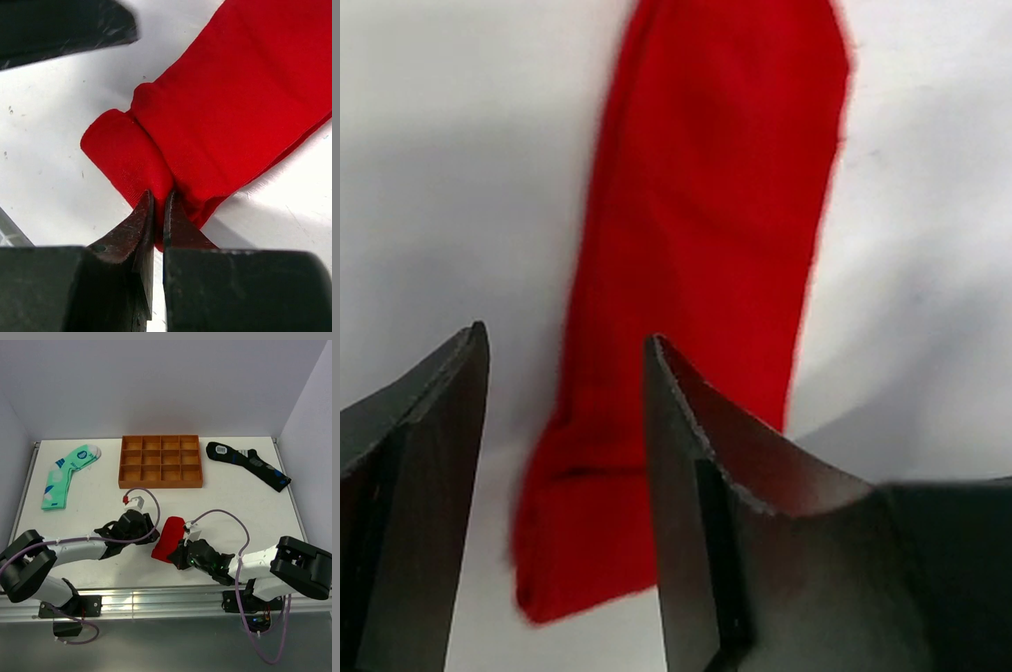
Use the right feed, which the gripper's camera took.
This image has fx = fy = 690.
> How far from the tips of my gripper is the red sock at 708,188? (in metres) A rough figure will do. Number only.
0.08
